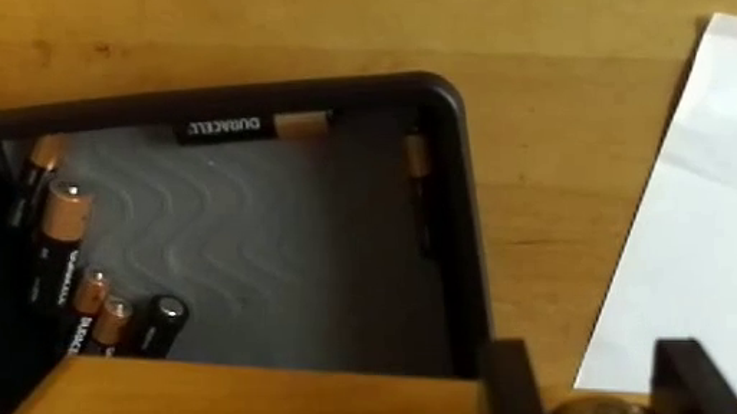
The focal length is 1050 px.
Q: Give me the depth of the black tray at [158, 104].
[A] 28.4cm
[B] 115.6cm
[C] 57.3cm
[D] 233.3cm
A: [A] 28.4cm
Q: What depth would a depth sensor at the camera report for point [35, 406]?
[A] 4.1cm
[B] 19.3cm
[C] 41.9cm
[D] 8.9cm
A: [B] 19.3cm
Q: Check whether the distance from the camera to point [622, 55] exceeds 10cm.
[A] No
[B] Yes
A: [B] Yes
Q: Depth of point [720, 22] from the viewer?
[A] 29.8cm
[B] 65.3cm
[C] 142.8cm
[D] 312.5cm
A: [A] 29.8cm
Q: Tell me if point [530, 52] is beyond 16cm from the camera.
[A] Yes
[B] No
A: [A] Yes
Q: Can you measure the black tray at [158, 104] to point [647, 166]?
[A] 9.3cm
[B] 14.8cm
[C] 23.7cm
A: [B] 14.8cm
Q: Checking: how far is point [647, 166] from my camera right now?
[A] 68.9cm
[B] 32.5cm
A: [B] 32.5cm
